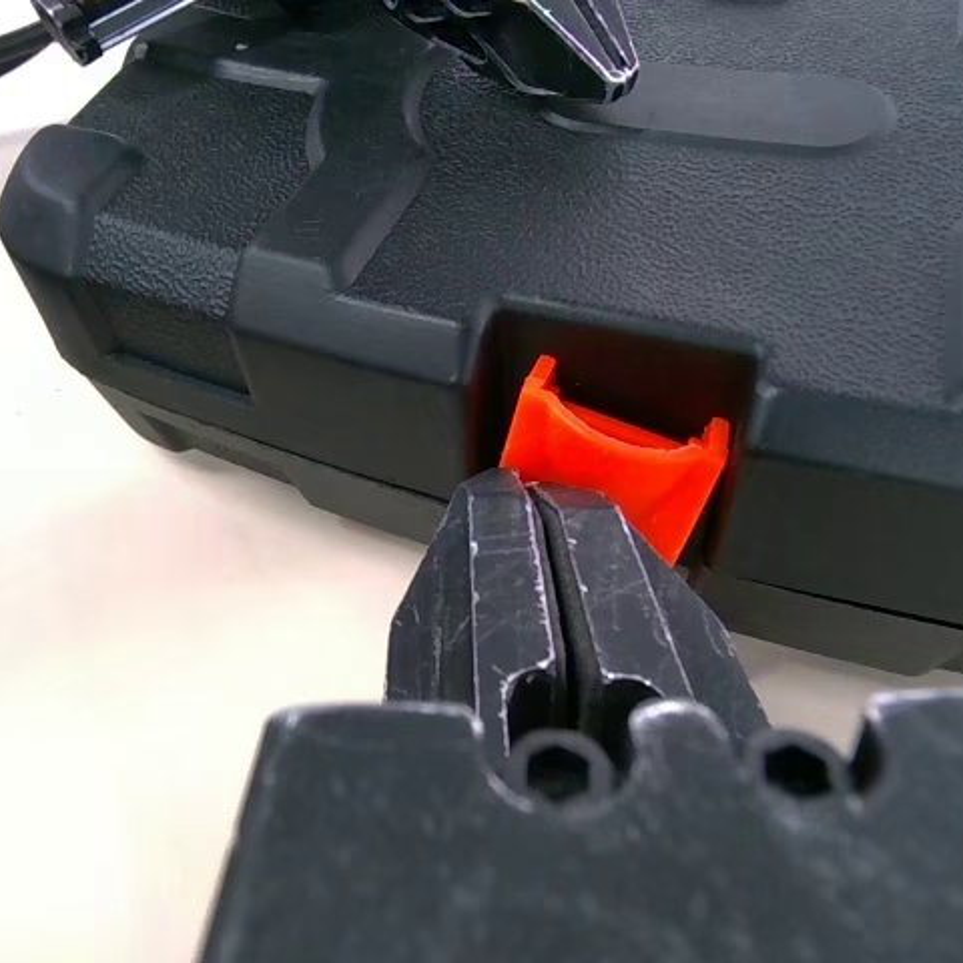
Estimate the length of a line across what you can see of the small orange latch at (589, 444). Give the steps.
Physical size: about 2.7 cm
Edge pixels: (515, 411), (711, 498)
Size in the image = sqrt((711 - 515)^2 + (498 - 411)^2) = 214 px
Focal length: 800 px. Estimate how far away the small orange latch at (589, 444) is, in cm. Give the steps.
Depth = focal length * physical size / size in the image = 800 * 2.7 / 214 = 10.1 cm
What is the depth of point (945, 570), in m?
0.099
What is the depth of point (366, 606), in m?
0.149
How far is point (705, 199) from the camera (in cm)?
11.3
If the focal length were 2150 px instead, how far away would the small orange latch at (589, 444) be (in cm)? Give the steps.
Depth = focal length * physical size / size in the image = 2150 * 2.7 / 214 = 27.1 cm
